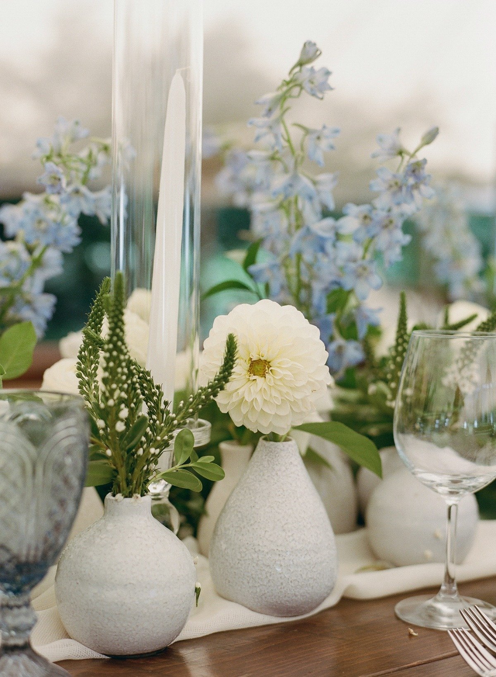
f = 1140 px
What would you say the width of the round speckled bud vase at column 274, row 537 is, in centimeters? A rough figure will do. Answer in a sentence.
The round speckled bud vase at column 274, row 537 is roughly 9 centimeters across.
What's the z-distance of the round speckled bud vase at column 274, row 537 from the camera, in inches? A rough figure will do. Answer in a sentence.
From where the picture was taken, the round speckled bud vase at column 274, row 537 is about 32 inches away.
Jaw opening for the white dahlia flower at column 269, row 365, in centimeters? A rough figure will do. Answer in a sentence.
The white dahlia flower at column 269, row 365 is approximately 9 centimeters in width.
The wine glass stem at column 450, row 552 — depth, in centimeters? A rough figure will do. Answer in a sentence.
The estimated depth of the wine glass stem at column 450, row 552 from the camera is 84 centimeters.
